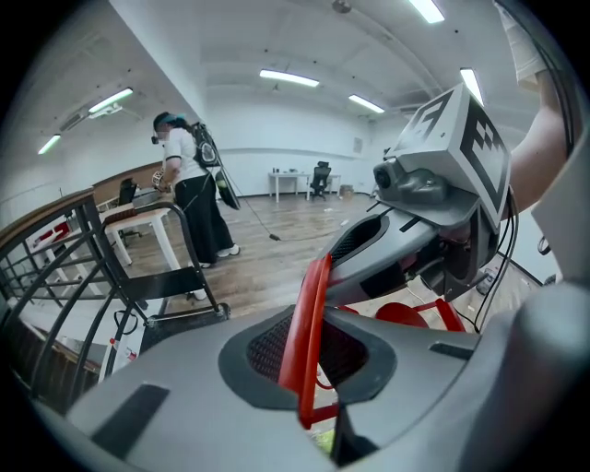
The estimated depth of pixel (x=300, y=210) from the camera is 3.08 m.
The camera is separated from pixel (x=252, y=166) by 3.70 m.
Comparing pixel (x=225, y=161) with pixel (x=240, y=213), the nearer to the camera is pixel (x=240, y=213).
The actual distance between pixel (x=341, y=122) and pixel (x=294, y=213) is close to 3.83 m.
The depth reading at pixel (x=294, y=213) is 2.89 m.
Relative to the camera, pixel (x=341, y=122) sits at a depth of 3.84 m.
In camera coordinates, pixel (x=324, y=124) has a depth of 3.74 m.
